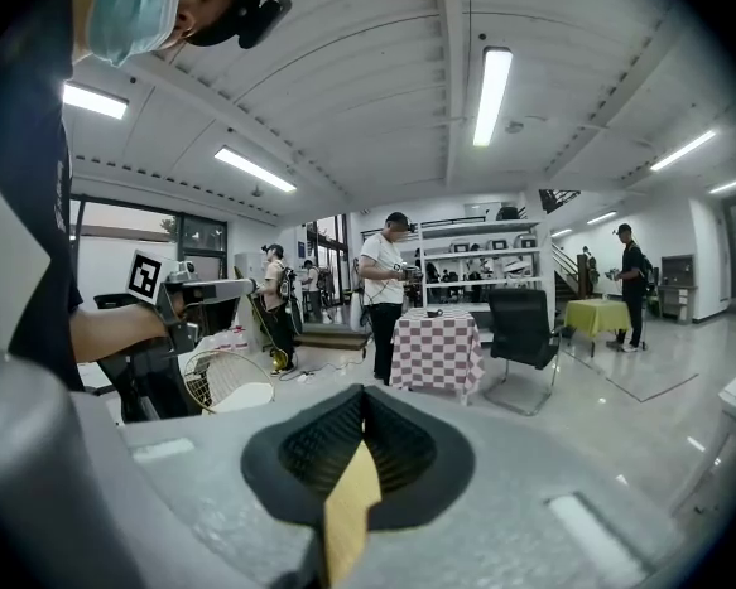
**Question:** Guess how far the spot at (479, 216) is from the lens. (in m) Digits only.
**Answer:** 7.331

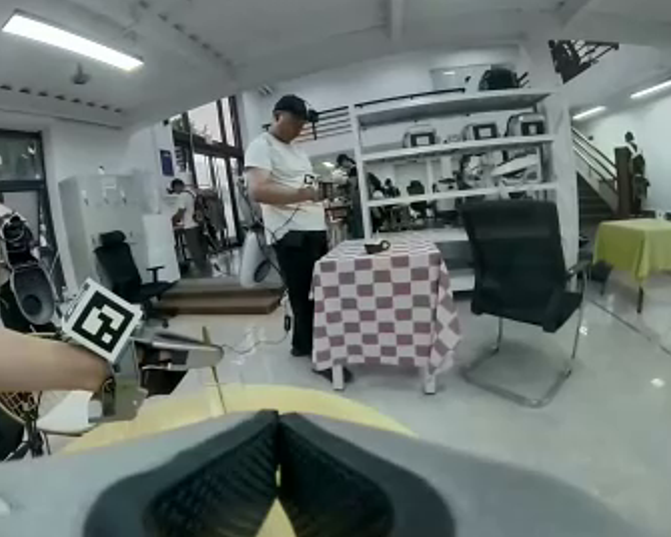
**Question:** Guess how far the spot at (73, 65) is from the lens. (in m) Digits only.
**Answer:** 1.984

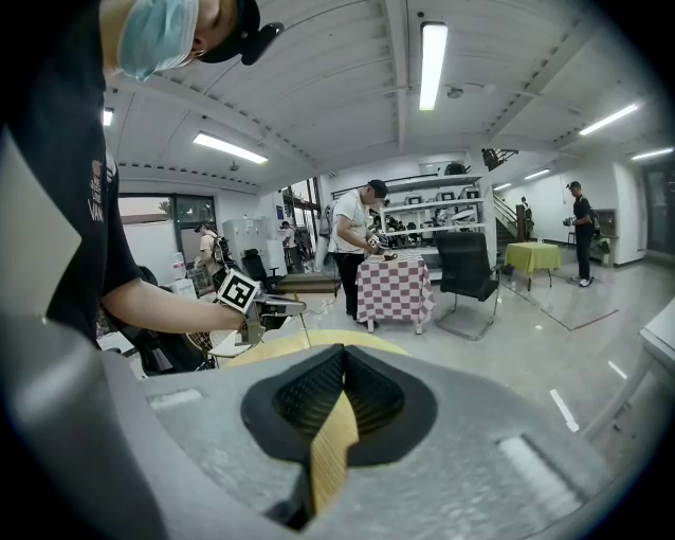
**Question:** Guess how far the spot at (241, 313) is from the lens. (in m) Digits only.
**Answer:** 0.298

